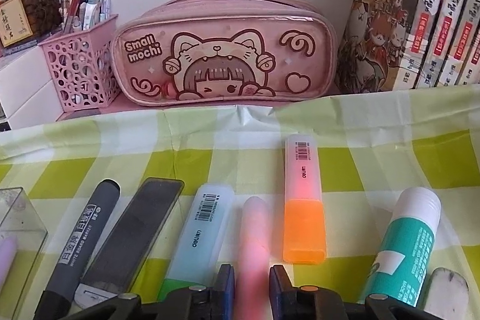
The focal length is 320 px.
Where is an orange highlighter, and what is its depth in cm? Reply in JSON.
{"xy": [305, 217], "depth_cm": 17.9}
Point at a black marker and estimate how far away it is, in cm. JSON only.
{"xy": [58, 295], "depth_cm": 14.4}
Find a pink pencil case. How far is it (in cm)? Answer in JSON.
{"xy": [209, 46], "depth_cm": 26.6}
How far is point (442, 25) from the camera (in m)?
0.170
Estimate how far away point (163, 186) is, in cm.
21.9
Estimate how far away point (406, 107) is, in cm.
21.3
